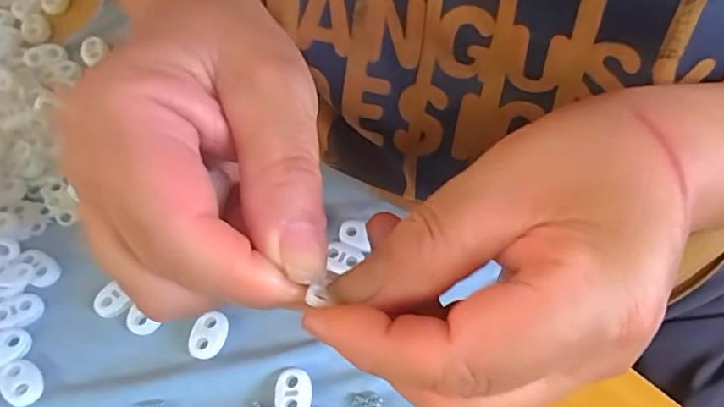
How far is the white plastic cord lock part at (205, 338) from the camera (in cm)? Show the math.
Edge pixels: (208, 312), (208, 359)
Real size ≈ 2.1 cm
Apparent size = 359 - 312 = 47 px
Focal length ≈ 530 px
Distance from the camera = focal length × real size / apparent size = 530 × 2.1 / 47 = 23.7 cm
